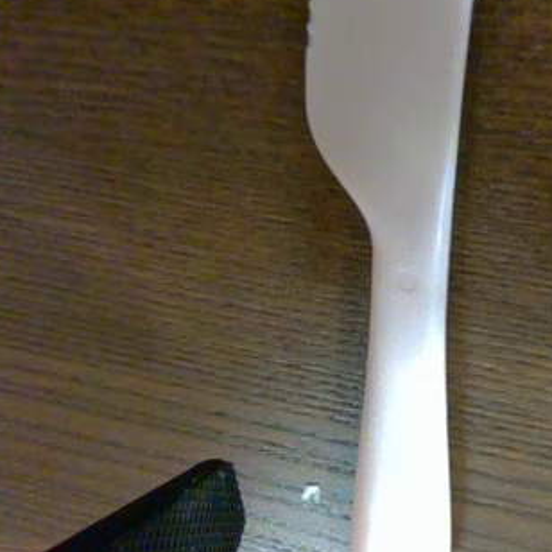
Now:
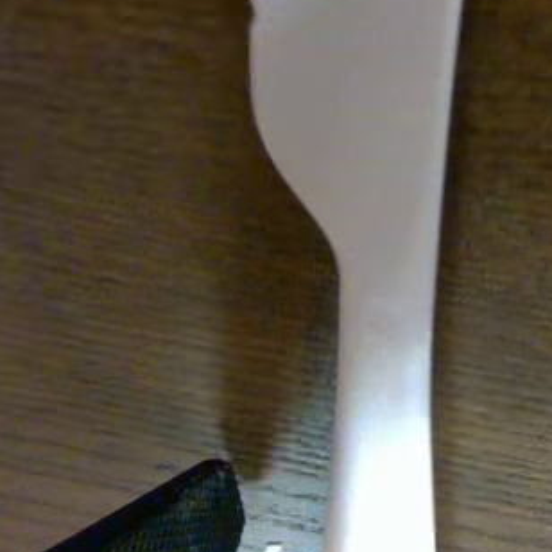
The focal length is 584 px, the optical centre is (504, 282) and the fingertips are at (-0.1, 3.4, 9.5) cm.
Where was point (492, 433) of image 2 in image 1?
[498, 385]
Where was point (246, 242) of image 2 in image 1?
[297, 222]
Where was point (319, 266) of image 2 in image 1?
[355, 241]
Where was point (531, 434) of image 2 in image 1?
[531, 386]
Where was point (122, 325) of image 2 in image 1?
[194, 291]
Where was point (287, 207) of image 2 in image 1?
[331, 192]
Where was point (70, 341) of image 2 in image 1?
[152, 305]
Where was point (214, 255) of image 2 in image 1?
[271, 232]
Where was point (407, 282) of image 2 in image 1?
[427, 252]
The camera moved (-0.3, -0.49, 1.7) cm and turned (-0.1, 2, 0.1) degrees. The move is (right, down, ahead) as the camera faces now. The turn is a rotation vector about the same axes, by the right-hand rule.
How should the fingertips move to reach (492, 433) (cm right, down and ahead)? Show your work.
Same point in image 1: (498, 385)
Lens distortion: small
With the camera's turn undone = (498, 385) rotated by (0.1, -2, -0.1) degrees = (478, 384)
Parallax in y = 384 - 433 = -49 px
Pixels from centre = 384 - 282 = 102 px
Depth = (focal length * move down - pixels from centre * move ahead) / parallax = (584 * (-0.49) - 102 * 1.7) / (-49) = (-286.16 - 173.4) / (-49) = -459.56 / (-49) = 9.4 cm
Right of the camera = (x - centre x) * depth / focal length = (492 - 504) * 9.4 / 584 = -0.2 cm
Down from the camera = (y - centre y) * depth / focal length = (433 - 282) * 9.4 / 584 = 2.4 cm
From the fingertips = (right, down, depth) - fingertips = (-0.2, 2.4, 9.4) - (-0.1, 3.4, 9.5) = (-0.1, -1.0, -0.1) cm
Is that point where the fingertips would close? yes
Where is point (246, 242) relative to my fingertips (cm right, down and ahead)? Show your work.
Same point in image 1: (297, 222)
Lens distortion: small
With the camera's turn undone = (297, 222) rotated by (0.1, -2, -0.1) degrees = (274, 221)
Parallax in x = 274 - 246 = 28 px
Pixels from centre = 274 - 504 = -230 px
Depth = (focal length * move right - pixels from centre * move ahead) / parallax = (584 * (-0.3) - (-230) * 1.7) / 28 = (-175.2 - (-391)) / 28 = 215.8 / 28 = 7.7 cm
Right of the camera = (x - centre x) * depth / focal length = (246 - 504) * 7.7 / 584 = -3.4 cm
Down from the camera = (y - centre y) * depth / focal length = (242 - 282) * 7.7 / 584 = -0.5 cm
From the fingertips = (right, down, depth) - fingertips = (-3.4, -0.5, 7.7) - (-0.1, 3.4, 9.5) = (-3.3, -3.9, -1.8) cm
Is that point where the fingertips would close? no
